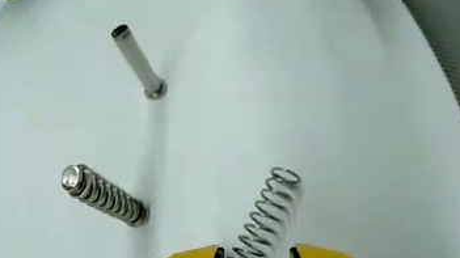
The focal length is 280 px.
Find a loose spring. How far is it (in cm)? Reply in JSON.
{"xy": [266, 214], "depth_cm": 13.5}
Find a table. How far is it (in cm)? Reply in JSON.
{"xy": [346, 62], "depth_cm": 18.0}
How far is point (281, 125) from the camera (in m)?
0.162
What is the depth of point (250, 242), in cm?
12.8
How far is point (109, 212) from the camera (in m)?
0.119
